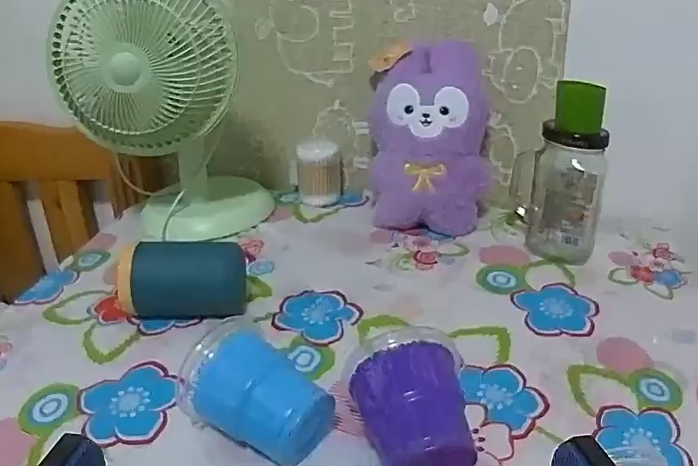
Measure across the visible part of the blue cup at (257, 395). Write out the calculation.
True size ≈ 6.3 cm
Edges: (224, 437), (288, 358)
Size in the image = √((288 − 224)² + (437 − 358)²) = 102 px
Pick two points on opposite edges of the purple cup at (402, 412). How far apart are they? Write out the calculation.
True size ≈ 6.2 cm
Edges: (361, 419), (465, 402)
Size in the image = √((465 − 361)² + (419 − 402)²) = 105 px
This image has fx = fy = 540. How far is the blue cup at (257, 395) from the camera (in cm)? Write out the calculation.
Depth = focal length × true size / size in the image = 540 × 6.3 / 102 = 33.4 cm
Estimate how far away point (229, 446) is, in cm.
34.2
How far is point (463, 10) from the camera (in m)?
0.57
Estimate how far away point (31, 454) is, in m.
0.33
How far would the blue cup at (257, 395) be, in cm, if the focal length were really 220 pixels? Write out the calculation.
Depth = focal length × true size / size in the image = 220 × 6.3 / 102 = 13.6 cm
